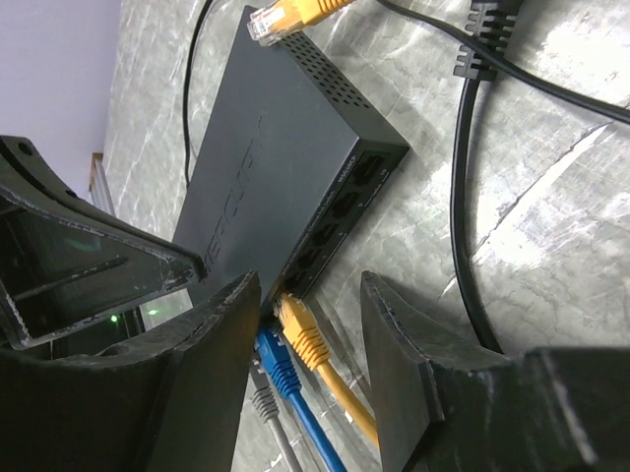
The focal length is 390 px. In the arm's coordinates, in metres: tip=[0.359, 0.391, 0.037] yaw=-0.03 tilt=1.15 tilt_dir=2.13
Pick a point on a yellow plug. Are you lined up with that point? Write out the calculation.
Yellow plug: pixel (300, 329)
Where the gripper would land if lowered vertically: (348, 277)
Gap right in the image ~ -0.011 m
Gap up in the image ~ -0.022 m
Image right, in the arm's axes = (cos(yaw), sin(yaw)) = (cos(-0.03), sin(-0.03)) = (1.000, -0.030)
Image up, in the arm's axes = (-sin(yaw), cos(yaw)) = (0.030, 1.000)
Move = gap right * image right + gap up * image up = -0.011 * (1.000, -0.030) + (-0.022) * (0.030, 1.000) = (-0.012, -0.022) m
New position = tip + move = (0.359, 0.391) + (-0.012, -0.022) = (0.347, 0.369) m
Length of the move = sqrt((-0.012)**2 + (-0.022)**2) = 0.025 m
Lined up (within 0.02 m)? 0.025 >= 0.02, so no
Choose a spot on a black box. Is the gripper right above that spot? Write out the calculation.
Black box: pixel (298, 152)
Where the gripper would land if lowered vertically: (348, 277)
Gap right in the image ~ 0.003 m
Gap up in the image ~ 0.048 m
Image right, in the arm's axes = (cos(yaw), sin(yaw)) = (cos(-0.03), sin(-0.03)) = (1.000, -0.030)
Image up, in the arm's axes = (-sin(yaw), cos(yaw)) = (0.030, 1.000)
Move = gap right * image right + gap up * image up = 0.003 * (1.000, -0.030) + 0.048 * (0.030, 1.000) = (0.004, 0.048) m
New position = tip + move = (0.359, 0.391) + (0.004, 0.048) = (0.363, 0.439) m
Length of the move = sqrt(0.004**2 + 0.048**2) = 0.048 m
Lined up (within 0.02 m)? 0.048 >= 0.02, so no
